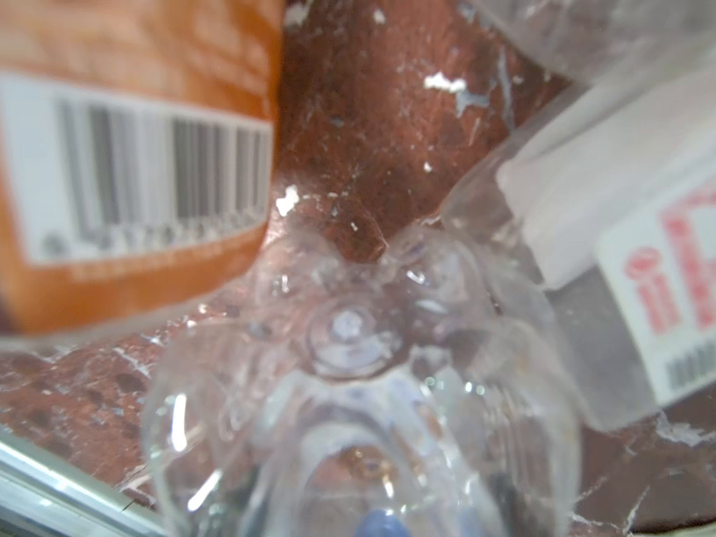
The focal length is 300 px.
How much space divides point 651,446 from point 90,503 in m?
0.28

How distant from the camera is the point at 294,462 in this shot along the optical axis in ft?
0.24

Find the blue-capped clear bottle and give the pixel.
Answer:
(348,334)

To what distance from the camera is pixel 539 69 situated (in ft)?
0.24

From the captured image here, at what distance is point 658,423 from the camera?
14.4 centimetres

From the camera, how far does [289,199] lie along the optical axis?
88 millimetres

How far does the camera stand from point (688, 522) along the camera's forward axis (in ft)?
0.64

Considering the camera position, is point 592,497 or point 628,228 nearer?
point 628,228

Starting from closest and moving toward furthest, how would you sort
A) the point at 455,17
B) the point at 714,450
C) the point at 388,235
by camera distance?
the point at 455,17 → the point at 388,235 → the point at 714,450

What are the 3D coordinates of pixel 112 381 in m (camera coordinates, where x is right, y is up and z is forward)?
(-0.090, -0.039, 0.116)

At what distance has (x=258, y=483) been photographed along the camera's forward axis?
0.234ft

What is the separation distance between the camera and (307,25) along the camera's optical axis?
70 millimetres

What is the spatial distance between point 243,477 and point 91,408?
0.09 metres

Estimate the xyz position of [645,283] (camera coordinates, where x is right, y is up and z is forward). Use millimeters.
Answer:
(49, -3, 49)

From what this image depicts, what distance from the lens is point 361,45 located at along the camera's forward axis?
0.07 m

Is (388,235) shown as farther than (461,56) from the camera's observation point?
Yes
